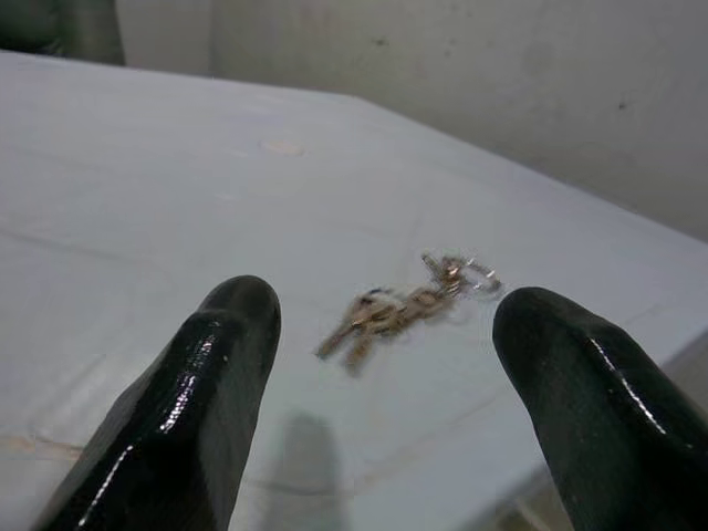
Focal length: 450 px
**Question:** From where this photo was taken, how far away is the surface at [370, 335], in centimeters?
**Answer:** The surface at [370, 335] sits about 22.7cm away.

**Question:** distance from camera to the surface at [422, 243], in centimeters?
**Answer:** That's 33.4cm.

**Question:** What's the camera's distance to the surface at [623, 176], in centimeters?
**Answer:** The surface at [623, 176] sits about 85.0cm away.

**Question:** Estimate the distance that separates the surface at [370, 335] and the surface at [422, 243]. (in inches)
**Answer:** About 5.0in apart.

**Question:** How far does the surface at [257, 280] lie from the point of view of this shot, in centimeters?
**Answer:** The surface at [257, 280] sits about 10.1cm away.

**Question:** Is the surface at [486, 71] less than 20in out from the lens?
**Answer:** no

